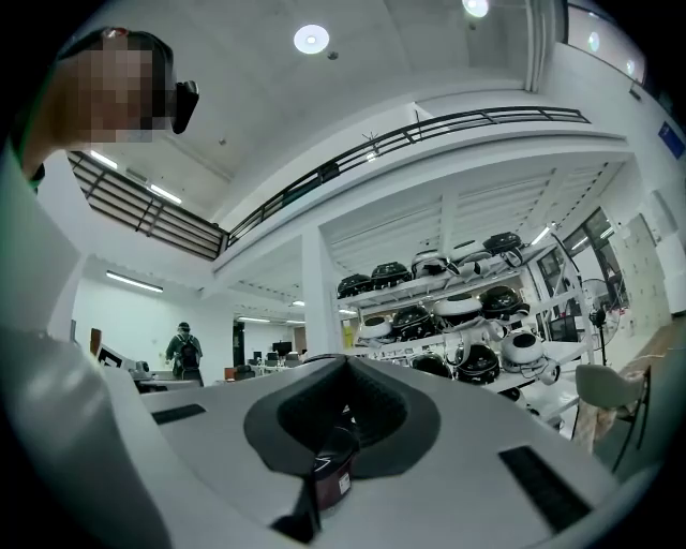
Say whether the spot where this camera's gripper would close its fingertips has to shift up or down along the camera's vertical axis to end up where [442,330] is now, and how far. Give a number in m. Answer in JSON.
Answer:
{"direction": "down", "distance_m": 0.340}

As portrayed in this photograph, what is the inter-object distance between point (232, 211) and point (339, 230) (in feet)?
14.195

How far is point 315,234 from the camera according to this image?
64.22 inches

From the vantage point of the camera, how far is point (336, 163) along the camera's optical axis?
7.402ft

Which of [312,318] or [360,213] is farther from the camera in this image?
[360,213]

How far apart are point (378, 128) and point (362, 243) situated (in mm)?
2691

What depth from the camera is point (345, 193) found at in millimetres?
1607

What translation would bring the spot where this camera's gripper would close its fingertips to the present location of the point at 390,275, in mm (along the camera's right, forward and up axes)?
(346, 1124, 76)

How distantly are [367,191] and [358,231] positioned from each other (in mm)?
800

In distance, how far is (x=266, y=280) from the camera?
3366mm

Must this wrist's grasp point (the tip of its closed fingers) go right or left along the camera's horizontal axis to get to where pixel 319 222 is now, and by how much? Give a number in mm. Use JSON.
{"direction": "left", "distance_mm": 281}

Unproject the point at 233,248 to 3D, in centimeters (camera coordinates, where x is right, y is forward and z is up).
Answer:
(-188.9, 233.7, 49.4)

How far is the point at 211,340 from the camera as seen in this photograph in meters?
3.250

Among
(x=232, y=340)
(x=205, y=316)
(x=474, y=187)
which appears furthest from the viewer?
(x=232, y=340)

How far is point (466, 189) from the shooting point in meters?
1.633

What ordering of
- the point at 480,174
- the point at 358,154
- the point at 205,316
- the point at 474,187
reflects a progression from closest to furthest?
the point at 480,174 < the point at 474,187 < the point at 358,154 < the point at 205,316

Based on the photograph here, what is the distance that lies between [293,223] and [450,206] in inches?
77.69

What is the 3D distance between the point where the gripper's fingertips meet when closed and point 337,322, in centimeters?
130.9

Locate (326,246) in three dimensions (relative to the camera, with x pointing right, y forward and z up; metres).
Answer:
(-0.222, 1.704, 0.342)

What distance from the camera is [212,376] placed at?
9.532ft

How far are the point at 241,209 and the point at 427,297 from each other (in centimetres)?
516.5

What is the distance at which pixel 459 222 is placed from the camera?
88.09 inches

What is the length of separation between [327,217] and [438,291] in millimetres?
1425

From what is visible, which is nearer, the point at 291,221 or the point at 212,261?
the point at 291,221

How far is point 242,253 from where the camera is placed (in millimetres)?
2288

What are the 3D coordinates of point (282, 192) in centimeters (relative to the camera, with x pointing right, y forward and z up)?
(-115.8, 258.9, 153.4)

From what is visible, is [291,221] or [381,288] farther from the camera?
[291,221]
